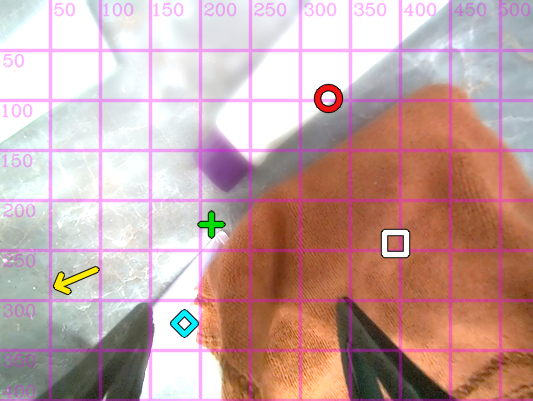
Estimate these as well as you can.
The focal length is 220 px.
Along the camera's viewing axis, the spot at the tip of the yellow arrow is 6.2 inches out.
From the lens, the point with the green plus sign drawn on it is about 5.6 inches away.
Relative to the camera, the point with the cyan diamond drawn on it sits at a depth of 6.1 inches.
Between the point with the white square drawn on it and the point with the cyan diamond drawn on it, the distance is 5.5 inches.
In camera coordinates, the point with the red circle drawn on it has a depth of 4.2 inches.
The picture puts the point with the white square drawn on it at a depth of 4.7 inches.
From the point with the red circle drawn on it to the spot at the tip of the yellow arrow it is 8.9 inches.
